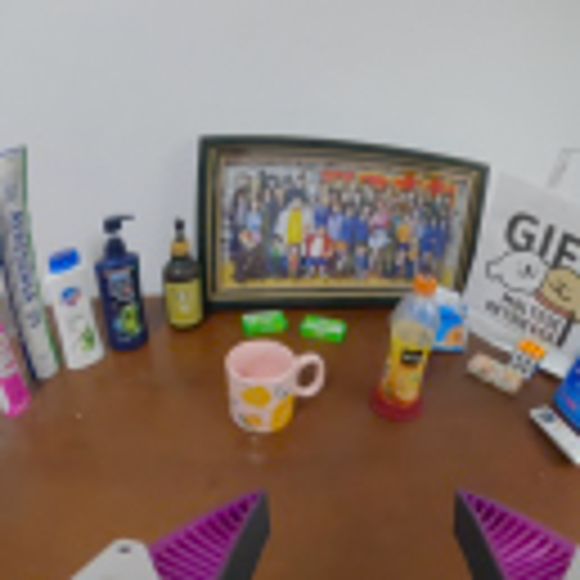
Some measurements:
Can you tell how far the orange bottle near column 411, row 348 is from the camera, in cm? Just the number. 50.2
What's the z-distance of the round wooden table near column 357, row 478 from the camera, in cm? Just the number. 45.8
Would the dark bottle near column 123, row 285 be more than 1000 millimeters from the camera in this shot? no
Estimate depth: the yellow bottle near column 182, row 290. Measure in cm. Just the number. 70.0
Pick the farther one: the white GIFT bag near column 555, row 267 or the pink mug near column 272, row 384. white GIFT bag
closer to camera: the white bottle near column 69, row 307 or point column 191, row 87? white bottle near column 69, row 307
